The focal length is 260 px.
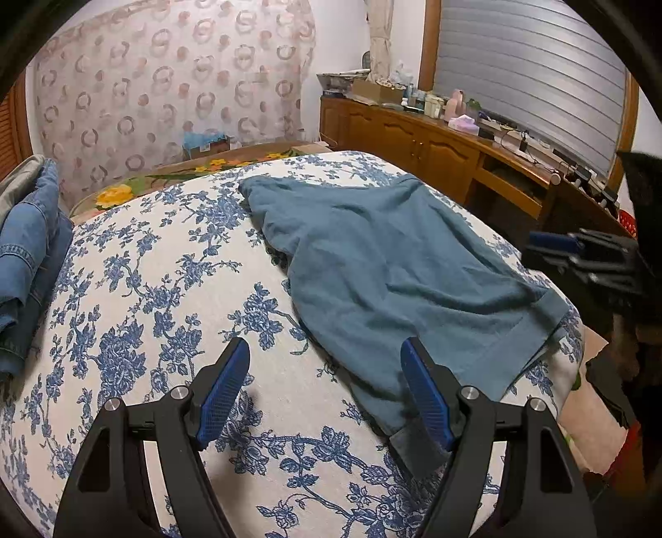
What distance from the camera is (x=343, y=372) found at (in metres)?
0.147

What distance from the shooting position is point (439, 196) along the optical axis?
332 mm

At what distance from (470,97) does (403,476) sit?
1.841 m

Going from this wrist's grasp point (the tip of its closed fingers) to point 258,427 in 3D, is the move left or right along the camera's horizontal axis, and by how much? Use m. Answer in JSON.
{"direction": "left", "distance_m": 0.035}

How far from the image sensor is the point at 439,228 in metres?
0.254

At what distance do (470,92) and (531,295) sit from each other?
5.932 feet

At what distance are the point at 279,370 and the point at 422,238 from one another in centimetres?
17.9

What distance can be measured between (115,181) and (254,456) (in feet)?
7.092

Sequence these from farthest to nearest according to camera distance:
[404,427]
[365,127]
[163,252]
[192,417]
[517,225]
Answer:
[365,127]
[517,225]
[163,252]
[404,427]
[192,417]

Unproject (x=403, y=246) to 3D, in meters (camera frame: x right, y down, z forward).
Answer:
(0.071, -0.030, 0.224)

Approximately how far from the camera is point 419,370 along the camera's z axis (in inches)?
3.74

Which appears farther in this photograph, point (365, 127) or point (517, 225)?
point (365, 127)

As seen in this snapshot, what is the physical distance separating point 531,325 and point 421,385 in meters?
0.144

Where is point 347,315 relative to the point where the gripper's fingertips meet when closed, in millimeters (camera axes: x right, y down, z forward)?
(15, -11, 33)

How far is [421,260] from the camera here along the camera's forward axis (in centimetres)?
21.3

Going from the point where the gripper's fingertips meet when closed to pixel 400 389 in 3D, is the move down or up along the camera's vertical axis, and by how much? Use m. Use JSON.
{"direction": "down", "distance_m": 0.024}

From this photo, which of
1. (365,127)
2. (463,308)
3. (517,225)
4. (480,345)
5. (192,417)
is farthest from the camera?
(365,127)

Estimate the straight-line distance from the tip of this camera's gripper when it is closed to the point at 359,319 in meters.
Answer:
0.040

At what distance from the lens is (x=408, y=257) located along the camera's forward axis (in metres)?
0.215

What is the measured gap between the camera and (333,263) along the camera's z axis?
0.182 metres

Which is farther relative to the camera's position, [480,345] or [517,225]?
[517,225]

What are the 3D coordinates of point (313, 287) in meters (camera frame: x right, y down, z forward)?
(-0.007, 0.006, 0.176)

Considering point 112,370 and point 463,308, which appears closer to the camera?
point 112,370

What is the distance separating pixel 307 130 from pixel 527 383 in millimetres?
2344

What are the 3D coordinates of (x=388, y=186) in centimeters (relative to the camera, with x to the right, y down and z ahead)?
(8.3, -12.0, 31.2)

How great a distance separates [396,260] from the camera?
0.210 metres

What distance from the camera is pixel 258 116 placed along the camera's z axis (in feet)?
5.547
